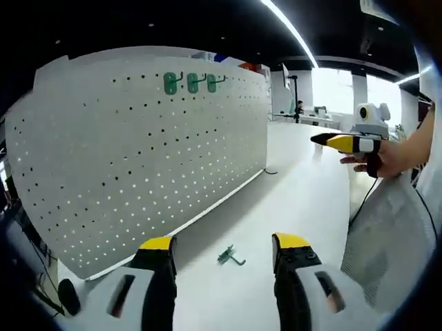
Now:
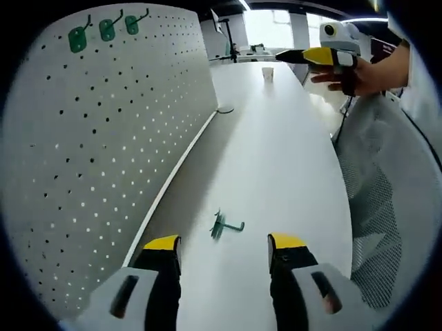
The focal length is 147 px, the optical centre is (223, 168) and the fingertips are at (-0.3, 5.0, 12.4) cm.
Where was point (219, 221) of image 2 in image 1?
[228, 253]
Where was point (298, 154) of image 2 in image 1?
[313, 223]
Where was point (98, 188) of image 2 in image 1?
[143, 198]
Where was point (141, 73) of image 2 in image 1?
[212, 124]
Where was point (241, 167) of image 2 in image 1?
[264, 221]
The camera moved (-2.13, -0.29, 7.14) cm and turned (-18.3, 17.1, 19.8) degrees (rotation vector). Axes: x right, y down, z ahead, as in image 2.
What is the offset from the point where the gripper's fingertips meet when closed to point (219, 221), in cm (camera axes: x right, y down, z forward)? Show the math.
Match in image 1: (228, 253)
Lens distortion: too large to triangulate
Estimated depth ≈ 20.9 cm
Right of the camera ≈ -0.6 cm
Down from the camera ≈ 8.0 cm
Offset = (right, down, depth) − fingertips = (-0.6, 8.0, 20.9) − (-0.3, 5.0, 12.4) = (-0.3, 3.0, 8.5) cm
Between the fingers? no
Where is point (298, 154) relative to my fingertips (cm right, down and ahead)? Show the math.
Match in image 1: (313, 223)
Lens distortion: too large to triangulate
Estimated depth ≈ 28.3 cm
Right of the camera ≈ 16.0 cm
Down from the camera ≈ -3.1 cm
Offset = (right, down, depth) − fingertips = (16.0, -3.1, 28.3) − (-0.3, 5.0, 12.4) = (16.3, -8.1, 15.9) cm
Between the fingers? no
